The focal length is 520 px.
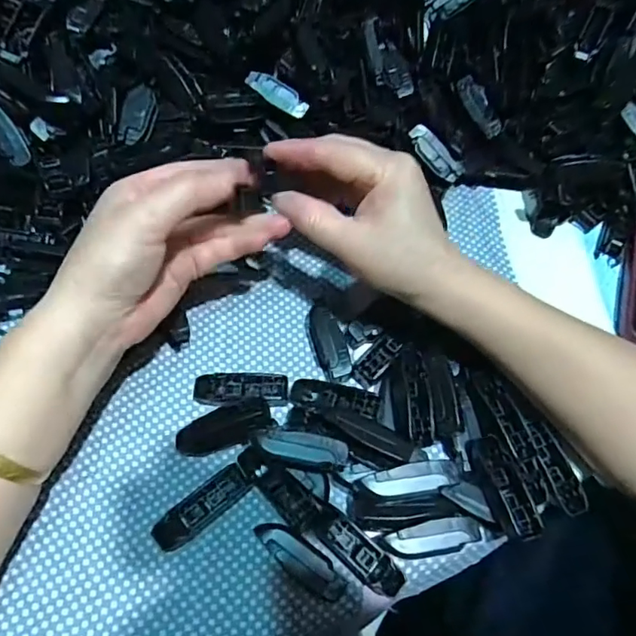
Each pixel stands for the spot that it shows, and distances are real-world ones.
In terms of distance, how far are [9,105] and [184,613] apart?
34.2 centimetres

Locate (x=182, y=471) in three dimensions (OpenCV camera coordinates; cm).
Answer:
(-7.9, 8.9, 30.2)

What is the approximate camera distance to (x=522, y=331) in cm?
28.6

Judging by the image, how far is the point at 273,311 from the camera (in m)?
0.35

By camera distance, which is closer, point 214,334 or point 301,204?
point 301,204

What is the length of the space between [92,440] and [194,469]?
0.206ft

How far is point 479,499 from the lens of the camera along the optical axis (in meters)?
0.29

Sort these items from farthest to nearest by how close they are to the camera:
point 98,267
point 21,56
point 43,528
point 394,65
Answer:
point 394,65 > point 21,56 > point 43,528 > point 98,267

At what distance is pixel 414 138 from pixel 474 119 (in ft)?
0.17

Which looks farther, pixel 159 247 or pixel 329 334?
pixel 329 334

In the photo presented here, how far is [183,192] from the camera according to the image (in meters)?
0.25

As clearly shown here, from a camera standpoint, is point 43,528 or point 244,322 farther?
point 244,322

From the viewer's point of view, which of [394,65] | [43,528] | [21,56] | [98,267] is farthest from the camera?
[394,65]

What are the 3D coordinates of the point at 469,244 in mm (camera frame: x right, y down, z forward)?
(113, -55, 386)

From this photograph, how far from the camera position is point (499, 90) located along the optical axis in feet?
1.22

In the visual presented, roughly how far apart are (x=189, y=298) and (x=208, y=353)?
0.135 ft

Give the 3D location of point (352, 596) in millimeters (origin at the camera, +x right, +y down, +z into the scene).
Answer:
(18, 149, 278)

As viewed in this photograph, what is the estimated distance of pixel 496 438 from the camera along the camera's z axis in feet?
0.97

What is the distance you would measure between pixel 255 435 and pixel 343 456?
0.05m

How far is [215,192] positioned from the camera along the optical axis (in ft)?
0.82

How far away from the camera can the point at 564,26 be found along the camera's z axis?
1.214 ft

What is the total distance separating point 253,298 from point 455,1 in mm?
269

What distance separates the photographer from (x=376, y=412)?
30.5 centimetres
